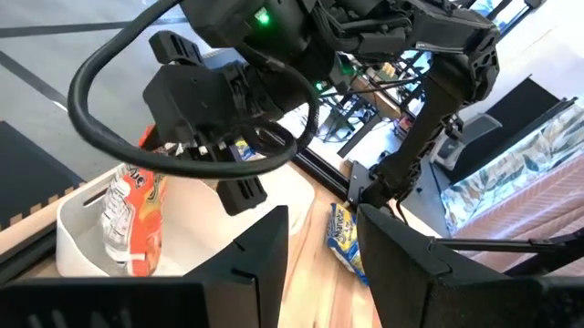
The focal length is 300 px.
Question: how much sideways and how much vertical for the gripper to target the white bin at pixel (x=199, y=228)
Answer: 13.6 cm left, 15.1 cm down

Question: How far does the hand need to go straight ahead to be even with the white bin at pixel (x=199, y=228)?
Answer: 23.7 cm

